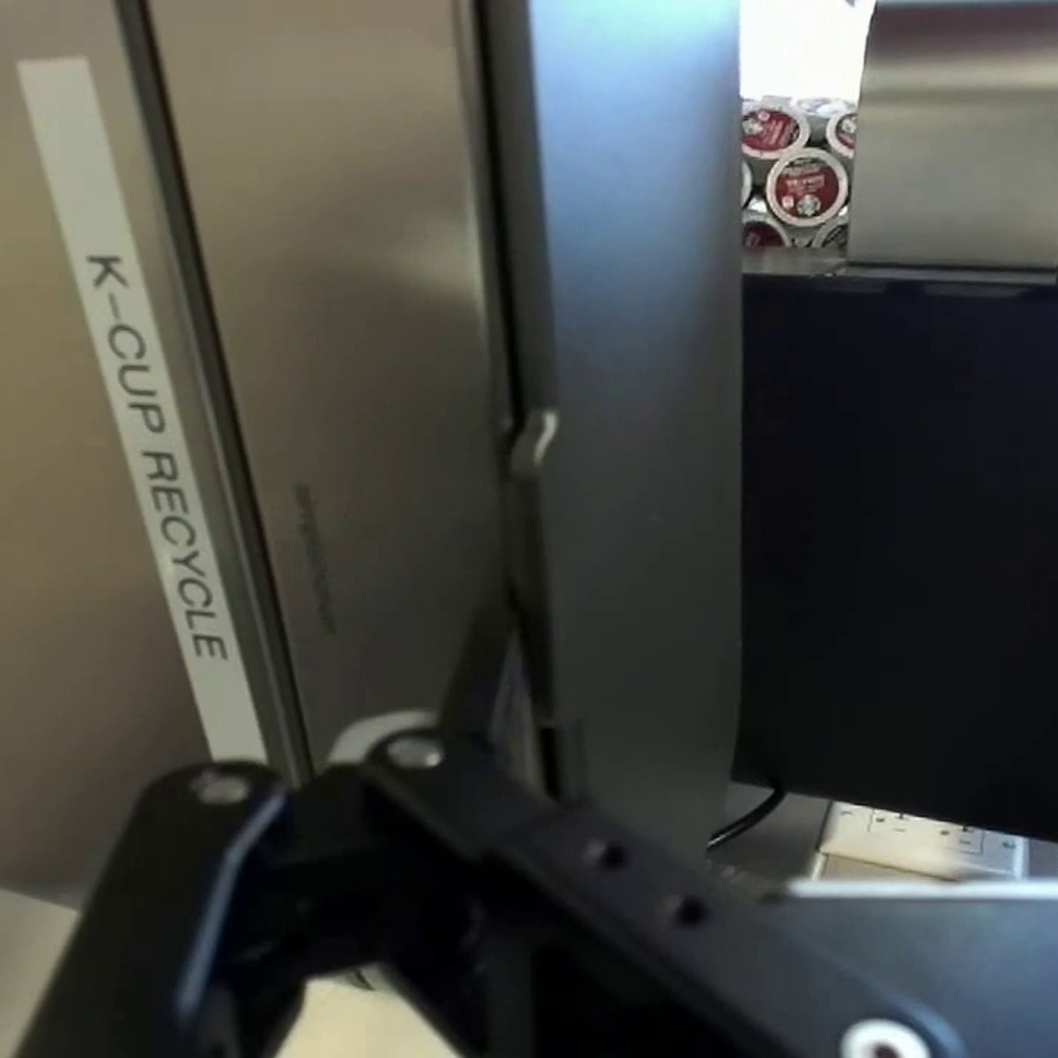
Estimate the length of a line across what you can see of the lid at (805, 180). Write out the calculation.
True span ≈ 4.8 cm
Opposite edges: (805, 149), (805, 227)
Span in the image = 227 - 149 = 78 px
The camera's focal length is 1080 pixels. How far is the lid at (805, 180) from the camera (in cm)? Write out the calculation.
Depth = focal length * true span / span in the image = 1080 * 4.8 / 78 = 66.5 cm
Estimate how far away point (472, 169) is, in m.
0.130
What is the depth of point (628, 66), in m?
0.157
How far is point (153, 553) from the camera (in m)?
0.175
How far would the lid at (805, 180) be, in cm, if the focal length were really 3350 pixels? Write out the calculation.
Depth = focal length * true span / span in the image = 3350 * 4.8 / 78 = 206.2 cm
